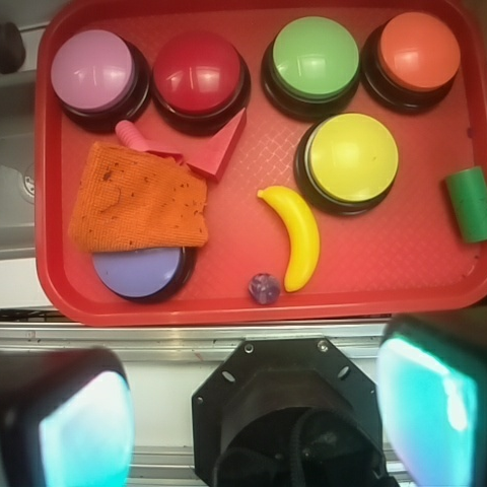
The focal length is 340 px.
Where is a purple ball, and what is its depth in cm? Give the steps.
Position in the image: (264, 286)
Edges: (248, 289), (280, 289)
Span in pixels = 280 - 248 = 32 px
Physical span ≈ 2.6 cm
Depth = focal length * physical span / span in pixels = 340 * 2.6 / 32 = 27.6 cm
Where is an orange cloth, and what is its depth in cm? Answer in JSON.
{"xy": [142, 200], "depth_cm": 23.4}
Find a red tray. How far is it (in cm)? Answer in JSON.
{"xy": [476, 274], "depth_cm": 28.9}
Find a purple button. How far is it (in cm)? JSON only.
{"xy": [138, 272], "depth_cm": 25.9}
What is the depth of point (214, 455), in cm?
26.0
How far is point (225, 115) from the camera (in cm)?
27.8
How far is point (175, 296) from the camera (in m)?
0.287
